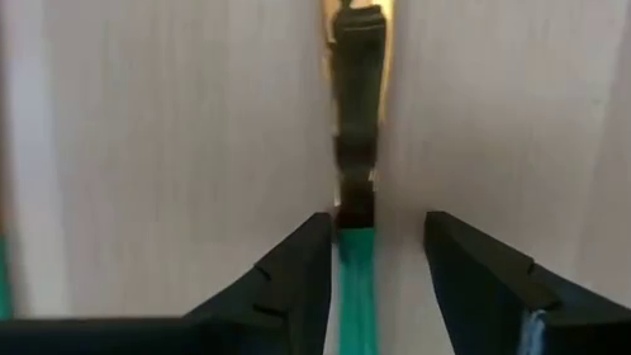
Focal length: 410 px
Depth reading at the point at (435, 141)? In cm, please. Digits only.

9.9

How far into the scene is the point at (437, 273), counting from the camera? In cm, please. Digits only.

9.6

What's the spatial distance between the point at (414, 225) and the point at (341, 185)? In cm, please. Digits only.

2.2

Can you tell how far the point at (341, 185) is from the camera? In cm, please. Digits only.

10.3

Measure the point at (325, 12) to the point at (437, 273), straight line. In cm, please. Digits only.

6.6

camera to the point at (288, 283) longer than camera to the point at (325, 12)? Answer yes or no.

no

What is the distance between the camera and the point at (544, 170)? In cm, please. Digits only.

9.8

